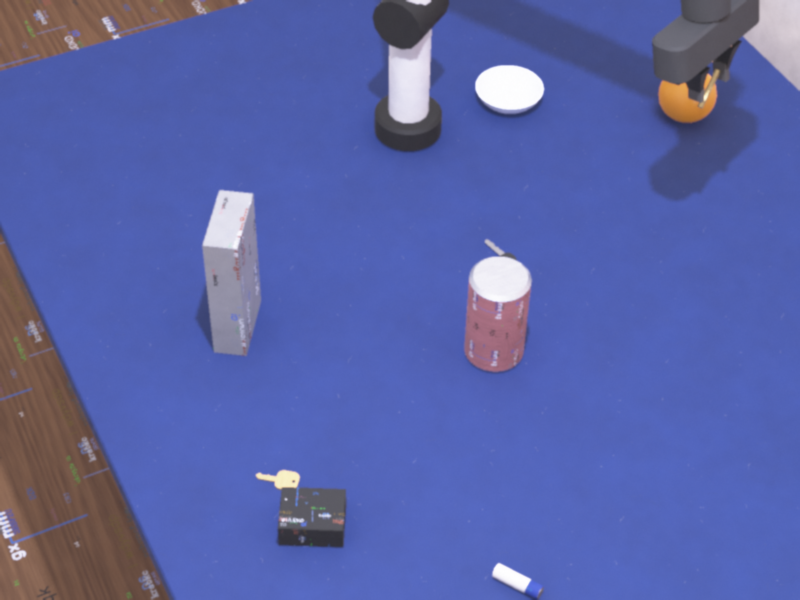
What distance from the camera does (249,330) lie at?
172.7 centimetres

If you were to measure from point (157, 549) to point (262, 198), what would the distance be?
516 millimetres

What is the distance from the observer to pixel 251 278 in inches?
67.08

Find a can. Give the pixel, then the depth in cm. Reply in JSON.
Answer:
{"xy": [497, 313], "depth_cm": 164.1}

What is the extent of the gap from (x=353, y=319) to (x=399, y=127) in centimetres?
29.9

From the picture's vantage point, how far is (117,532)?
2376 millimetres

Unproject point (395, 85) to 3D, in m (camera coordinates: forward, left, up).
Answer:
(1.910, 0.006, 0.264)

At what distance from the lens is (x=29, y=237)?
1.848 meters

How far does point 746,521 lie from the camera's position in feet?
5.203

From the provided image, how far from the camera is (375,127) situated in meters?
1.971

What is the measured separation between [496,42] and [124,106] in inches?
20.06

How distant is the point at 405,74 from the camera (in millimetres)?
1890

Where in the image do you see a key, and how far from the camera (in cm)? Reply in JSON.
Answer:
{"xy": [281, 479], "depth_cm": 160.8}

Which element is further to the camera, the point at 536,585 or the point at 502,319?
the point at 502,319

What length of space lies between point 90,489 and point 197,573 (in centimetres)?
94.1

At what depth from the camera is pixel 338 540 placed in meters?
1.546

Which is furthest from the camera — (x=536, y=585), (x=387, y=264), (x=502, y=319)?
(x=387, y=264)

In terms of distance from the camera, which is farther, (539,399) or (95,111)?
(95,111)

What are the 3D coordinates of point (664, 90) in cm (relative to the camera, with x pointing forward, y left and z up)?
(197.9, -33.7, 26.7)
